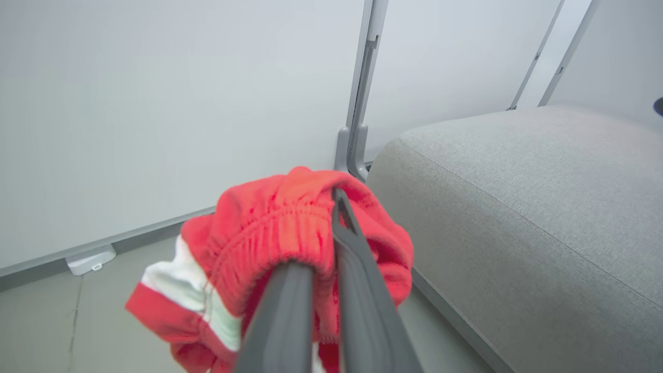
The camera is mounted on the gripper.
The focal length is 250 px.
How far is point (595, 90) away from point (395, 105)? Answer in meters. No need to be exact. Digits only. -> 0.75
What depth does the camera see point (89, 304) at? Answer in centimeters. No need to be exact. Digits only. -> 52
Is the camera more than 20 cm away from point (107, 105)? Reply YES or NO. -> YES.
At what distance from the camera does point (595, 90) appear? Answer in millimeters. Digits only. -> 881
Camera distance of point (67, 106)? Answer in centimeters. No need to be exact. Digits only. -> 42
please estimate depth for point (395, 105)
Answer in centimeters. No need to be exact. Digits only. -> 89
